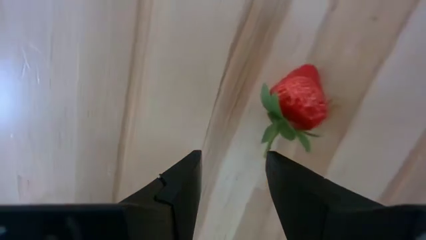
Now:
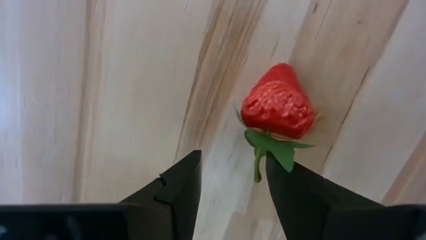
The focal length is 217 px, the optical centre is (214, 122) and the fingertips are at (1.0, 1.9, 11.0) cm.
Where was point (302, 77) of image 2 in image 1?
[320, 70]
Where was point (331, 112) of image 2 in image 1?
[345, 101]
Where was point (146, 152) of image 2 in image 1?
[180, 131]
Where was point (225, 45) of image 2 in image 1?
[253, 40]
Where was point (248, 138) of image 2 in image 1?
[271, 119]
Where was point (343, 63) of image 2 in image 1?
[357, 57]
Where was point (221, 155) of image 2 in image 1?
[246, 132]
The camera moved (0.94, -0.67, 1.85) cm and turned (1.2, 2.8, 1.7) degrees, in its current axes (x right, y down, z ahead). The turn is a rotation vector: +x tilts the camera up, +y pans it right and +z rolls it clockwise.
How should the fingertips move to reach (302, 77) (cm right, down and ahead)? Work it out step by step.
Match in image 1: (320, 70)
Lens distortion: small
Corrected for the turn = (320, 70) rotated by (-1.2, -2.8, -1.7) degrees = (305, 73)
Parallax in y = 73 - 77 = -4 px, too small to triangulate
Depth by eye ≈ 11.2 cm
Right of the camera = (x - centre x) * depth / focal length = (302 - 214) * 11.2 / 217 = 4.5 cm
Down from the camera = (y - centre y) * depth / focal length = (77 - 122) * 11.2 / 217 = -2.3 cm
Offset = (right, down, depth) - fingertips = (4.5, -2.3, 11.2) - (1.0, 1.9, 11.0) = (3.5, -4.2, 0.2) cm
Would the fingertips close on that exact spot? no
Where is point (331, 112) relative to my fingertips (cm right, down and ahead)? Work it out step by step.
Match in image 1: (345, 101)
Lens distortion: small, but the point shifts too little to triangulate reliably
Depth by eye ≈ 11.8 cm
Right of the camera = (x - centre x) * depth / focal length = (331 - 214) * 11.8 / 217 = 6.4 cm
Down from the camera = (y - centre y) * depth / focal length = (112 - 122) * 11.8 / 217 = -0.5 cm
Offset = (right, down, depth) - fingertips = (6.4, -0.5, 11.8) - (1.0, 1.9, 11.0) = (5.4, -2.4, 0.8) cm
Would the fingertips close on that exact spot? no
